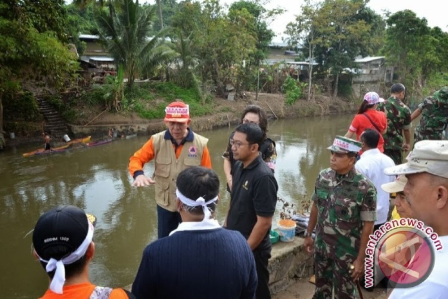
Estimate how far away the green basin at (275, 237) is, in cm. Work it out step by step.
Endpoints: (274, 229), (274, 244)
True size ≈ 14.8 cm
Apparent size = 244 − 229 = 15 px
Focal length ≈ 350 px
Distance from the camera = focal length × true size ÷ apparent size = 350 × 14.8 ÷ 15 = 345.3 cm
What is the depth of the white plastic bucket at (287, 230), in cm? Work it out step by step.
Endpoints: (287, 218), (287, 242)
True size ≈ 24.3 cm
Apparent size = 242 − 218 = 24 px
Distance from the camera = focal length × true size ÷ apparent size = 350 × 24.3 ÷ 24 = 354.4 cm
